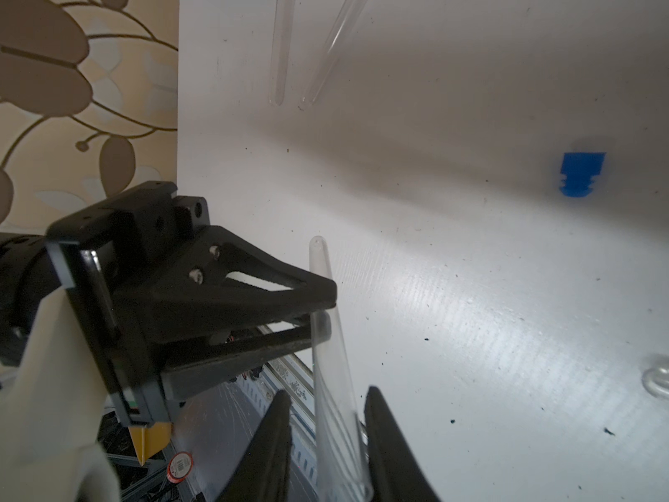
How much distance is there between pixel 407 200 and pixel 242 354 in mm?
155

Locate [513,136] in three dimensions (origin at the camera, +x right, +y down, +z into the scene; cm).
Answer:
(10.5, -6.3, 17.1)

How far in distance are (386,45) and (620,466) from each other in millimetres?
283

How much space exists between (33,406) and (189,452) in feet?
2.416

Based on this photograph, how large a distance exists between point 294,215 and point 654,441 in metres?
0.283

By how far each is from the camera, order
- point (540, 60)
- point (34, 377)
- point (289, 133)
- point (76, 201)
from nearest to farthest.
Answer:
point (34, 377)
point (540, 60)
point (289, 133)
point (76, 201)

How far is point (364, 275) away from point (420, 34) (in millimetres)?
173

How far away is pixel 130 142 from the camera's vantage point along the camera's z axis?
20.23 inches

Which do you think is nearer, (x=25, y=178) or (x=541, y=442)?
(x=541, y=442)

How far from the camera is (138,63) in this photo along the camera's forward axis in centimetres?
47.8

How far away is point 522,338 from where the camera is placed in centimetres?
18.1

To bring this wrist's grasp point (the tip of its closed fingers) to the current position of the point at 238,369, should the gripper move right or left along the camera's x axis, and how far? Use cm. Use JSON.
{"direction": "left", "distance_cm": 4.2}

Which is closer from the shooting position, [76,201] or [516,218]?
[516,218]

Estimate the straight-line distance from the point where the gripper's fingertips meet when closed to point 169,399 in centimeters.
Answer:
7.8

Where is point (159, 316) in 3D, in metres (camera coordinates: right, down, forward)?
(-0.070, 0.024, 0.109)

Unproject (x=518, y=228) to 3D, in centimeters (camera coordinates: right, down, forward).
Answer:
(11.0, -1.3, 17.5)

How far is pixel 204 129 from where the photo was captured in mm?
412

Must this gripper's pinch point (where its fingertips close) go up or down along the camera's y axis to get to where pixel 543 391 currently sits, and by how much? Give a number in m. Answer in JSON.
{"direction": "down", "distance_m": 0.030}

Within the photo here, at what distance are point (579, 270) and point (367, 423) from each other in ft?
0.485

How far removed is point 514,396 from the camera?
0.188 metres

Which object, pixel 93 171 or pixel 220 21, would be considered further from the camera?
pixel 93 171

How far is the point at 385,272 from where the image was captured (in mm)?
238

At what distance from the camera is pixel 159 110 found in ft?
1.730

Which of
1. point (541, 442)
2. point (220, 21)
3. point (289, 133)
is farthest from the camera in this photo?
point (220, 21)

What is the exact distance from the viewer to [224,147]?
0.383 meters

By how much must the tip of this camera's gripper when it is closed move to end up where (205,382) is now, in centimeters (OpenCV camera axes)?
(-5.7, 0.9, 3.4)

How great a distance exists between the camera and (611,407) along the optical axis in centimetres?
15.9
